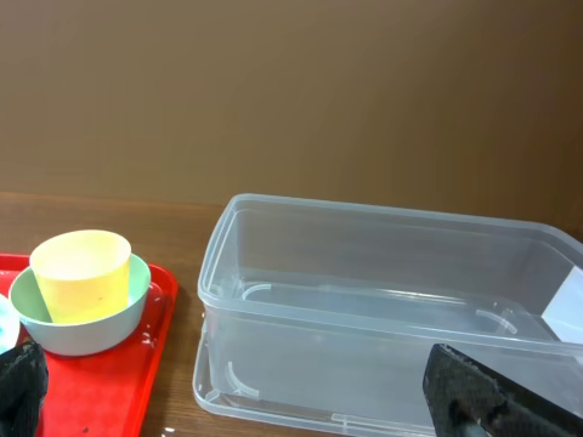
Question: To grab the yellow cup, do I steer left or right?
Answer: Left

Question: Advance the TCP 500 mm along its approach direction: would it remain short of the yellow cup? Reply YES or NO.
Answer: NO

